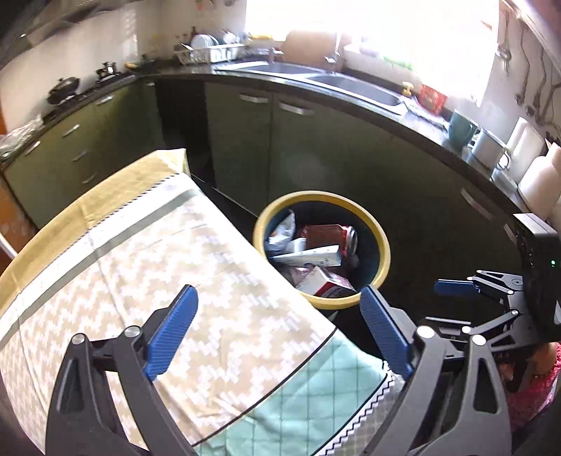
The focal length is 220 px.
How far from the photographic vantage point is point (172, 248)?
0.258 meters

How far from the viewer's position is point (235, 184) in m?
1.092

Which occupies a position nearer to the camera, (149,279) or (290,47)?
(149,279)

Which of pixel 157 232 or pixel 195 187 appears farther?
pixel 195 187

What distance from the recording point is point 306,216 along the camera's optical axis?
42.7 cm

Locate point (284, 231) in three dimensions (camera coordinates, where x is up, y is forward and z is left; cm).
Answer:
(-0.3, 39.1, -1.1)

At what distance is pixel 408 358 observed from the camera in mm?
58

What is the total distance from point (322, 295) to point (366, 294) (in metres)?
0.237

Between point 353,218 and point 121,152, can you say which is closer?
point 353,218

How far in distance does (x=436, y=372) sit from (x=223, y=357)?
0.191m

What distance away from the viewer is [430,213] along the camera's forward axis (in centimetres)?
51.2

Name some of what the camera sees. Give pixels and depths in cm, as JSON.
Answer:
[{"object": "cloth-covered counter", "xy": [182, 267], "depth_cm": 24.2}, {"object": "white tube", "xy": [309, 256], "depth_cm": 33.8}]

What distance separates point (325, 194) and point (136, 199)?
34.7 centimetres

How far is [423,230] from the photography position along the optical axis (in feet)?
1.829

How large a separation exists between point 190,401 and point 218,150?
1.045 metres

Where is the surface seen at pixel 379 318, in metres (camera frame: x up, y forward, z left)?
(-0.041, 0.085, -0.046)

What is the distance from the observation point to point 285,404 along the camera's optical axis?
15.5cm

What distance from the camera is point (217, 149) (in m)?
1.000
